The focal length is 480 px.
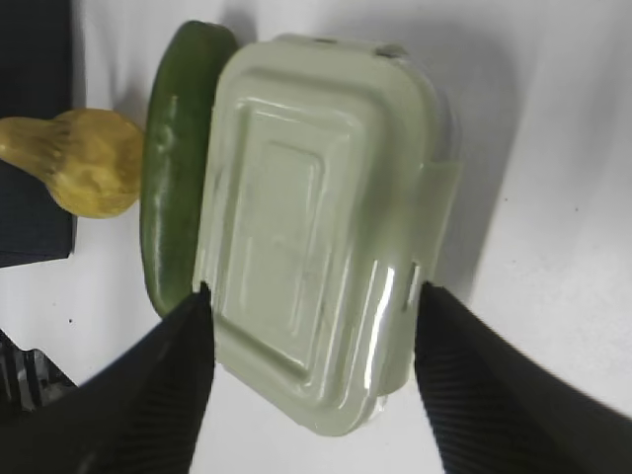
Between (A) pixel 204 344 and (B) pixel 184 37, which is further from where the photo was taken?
(B) pixel 184 37

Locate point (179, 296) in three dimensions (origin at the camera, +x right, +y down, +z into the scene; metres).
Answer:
(-0.078, 0.044, 0.274)

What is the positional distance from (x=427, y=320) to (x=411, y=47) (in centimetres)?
13.4

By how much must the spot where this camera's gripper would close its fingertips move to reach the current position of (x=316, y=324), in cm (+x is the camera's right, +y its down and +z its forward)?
(0.1, 1.2, 5.1)

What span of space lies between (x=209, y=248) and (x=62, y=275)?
1.000 ft

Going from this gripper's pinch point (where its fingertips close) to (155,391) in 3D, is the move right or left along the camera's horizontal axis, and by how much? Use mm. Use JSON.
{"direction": "left", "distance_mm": 26}

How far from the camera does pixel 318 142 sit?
16.3 centimetres

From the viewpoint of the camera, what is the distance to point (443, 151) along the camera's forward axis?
0.149 metres

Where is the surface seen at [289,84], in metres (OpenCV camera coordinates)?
(-0.010, -0.047, 0.170)

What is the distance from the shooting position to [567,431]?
0.211 feet

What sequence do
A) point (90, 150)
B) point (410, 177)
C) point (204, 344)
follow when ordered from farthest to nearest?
1. point (90, 150)
2. point (410, 177)
3. point (204, 344)

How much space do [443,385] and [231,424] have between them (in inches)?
9.76

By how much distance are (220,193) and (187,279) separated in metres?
0.095

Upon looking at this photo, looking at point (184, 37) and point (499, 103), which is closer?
point (499, 103)

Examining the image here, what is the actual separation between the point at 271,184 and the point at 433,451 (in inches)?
5.59

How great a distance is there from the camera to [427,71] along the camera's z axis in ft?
0.657

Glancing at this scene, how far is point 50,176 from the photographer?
11.30 inches

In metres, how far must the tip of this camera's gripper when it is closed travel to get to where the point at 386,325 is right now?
0.046

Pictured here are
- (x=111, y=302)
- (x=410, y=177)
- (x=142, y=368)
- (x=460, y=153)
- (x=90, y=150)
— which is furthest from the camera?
(x=111, y=302)

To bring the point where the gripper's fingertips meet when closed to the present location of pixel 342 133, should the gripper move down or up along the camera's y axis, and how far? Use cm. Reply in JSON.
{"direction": "up", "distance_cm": 5.3}

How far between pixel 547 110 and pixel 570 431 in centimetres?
13.6

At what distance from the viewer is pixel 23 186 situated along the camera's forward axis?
14.25 inches

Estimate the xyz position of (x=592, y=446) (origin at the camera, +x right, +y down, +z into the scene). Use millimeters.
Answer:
(34, 28, 60)

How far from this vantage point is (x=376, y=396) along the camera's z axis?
0.552 ft

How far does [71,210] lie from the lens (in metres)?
0.305

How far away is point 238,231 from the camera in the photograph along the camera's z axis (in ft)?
0.637

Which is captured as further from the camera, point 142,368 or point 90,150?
point 90,150
